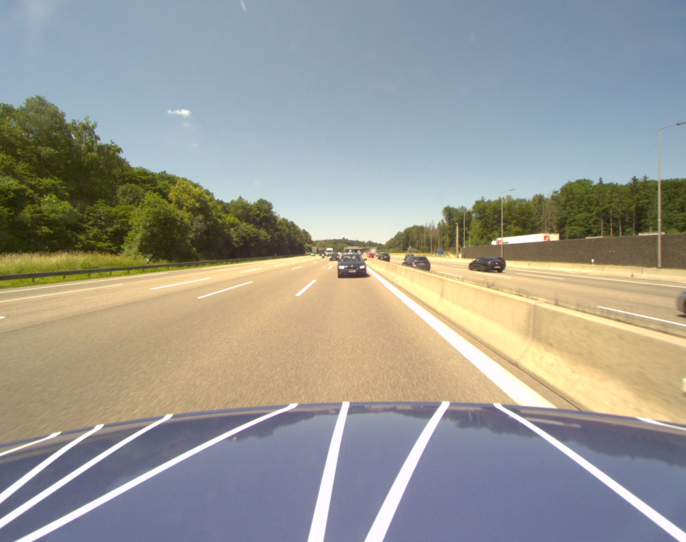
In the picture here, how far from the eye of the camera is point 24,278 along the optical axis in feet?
59.2

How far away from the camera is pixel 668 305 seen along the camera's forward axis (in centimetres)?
1082

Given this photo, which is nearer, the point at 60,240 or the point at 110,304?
the point at 110,304

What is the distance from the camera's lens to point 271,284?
15.8 metres

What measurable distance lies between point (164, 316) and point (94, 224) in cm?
4933

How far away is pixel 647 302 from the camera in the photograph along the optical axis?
1143cm

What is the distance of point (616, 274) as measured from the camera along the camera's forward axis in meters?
25.1

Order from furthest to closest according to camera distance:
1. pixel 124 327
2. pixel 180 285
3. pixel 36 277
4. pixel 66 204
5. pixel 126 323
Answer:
pixel 66 204 → pixel 36 277 → pixel 180 285 → pixel 126 323 → pixel 124 327

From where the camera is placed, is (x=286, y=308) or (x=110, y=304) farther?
(x=110, y=304)

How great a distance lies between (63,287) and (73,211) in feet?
97.1

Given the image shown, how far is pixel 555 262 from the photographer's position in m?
37.4

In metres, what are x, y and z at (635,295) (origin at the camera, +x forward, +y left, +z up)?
(13.30, -13.27, -1.09)

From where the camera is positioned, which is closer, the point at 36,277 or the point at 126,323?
the point at 126,323

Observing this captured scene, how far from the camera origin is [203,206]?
5010 centimetres

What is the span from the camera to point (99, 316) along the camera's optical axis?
8642mm

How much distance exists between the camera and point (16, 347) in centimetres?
584

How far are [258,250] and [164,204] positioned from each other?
134ft

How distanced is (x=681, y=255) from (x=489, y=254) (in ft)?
107

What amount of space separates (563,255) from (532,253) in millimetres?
6135

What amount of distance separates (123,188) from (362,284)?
239 ft

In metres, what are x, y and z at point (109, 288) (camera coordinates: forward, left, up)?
(15.79, 12.36, -0.92)

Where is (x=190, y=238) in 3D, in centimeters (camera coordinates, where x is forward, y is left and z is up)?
(4793, 2478, 537)

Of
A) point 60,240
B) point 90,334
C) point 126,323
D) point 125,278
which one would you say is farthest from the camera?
point 60,240
